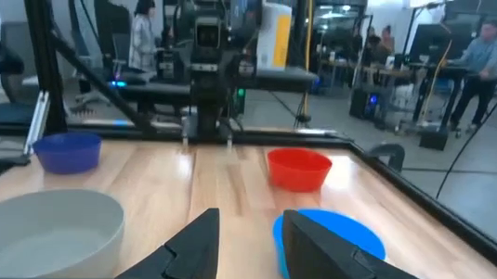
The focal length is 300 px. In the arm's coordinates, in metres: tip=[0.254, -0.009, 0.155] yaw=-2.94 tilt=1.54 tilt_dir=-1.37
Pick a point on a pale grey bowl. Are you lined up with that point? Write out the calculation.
Pale grey bowl: pixel (46, 234)
Going straight down, the gripper lands: below the image
Offset right in the image ≈ -0.217 m
Offset up in the image ≈ 0.207 m
Image right, in the arm's axes = (cos(yaw), sin(yaw)) = (cos(-2.94), sin(-2.94)) = (-0.980, -0.200)
Image up, in the arm's axes = (-sin(yaw), cos(yaw)) = (0.200, -0.980)
Move = offset right × image right + offset up × image up = -0.217 × (-0.980, -0.200) + 0.207 × (0.200, -0.980) = (0.254, -0.159) m
New position = tip + move = (0.254, -0.009) + (0.254, -0.159) = (0.508, -0.168) m
Length of the move = √(0.254² + (-0.159)²) = 0.300 m
Lined up (within 0.02 m)? 0.300 ≥ 0.02, so no
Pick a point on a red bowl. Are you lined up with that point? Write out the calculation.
Red bowl: pixel (296, 172)
Going straight down, the gripper lands: below the image
Offset right in the image ≈ 0.115 m
Offset up in the image ≈ 0.382 m
Image right, in the arm's axes = (cos(yaw), sin(yaw)) = (cos(-2.94), sin(-2.94)) = (-0.980, -0.200)
Image up, in the arm's axes = (-sin(yaw), cos(yaw)) = (0.200, -0.980)
Move = offset right × image right + offset up × image up = 0.115 × (-0.980, -0.200) + 0.382 × (0.200, -0.980) = (-0.036, -0.397) m
New position = tip + move = (0.254, -0.009) + (-0.036, -0.397) = (0.218, -0.406) m
Length of the move = √((-0.036)² + (-0.397)²) = 0.399 m
Lined up (within 0.02 m)? 0.399 ≥ 0.02, so no
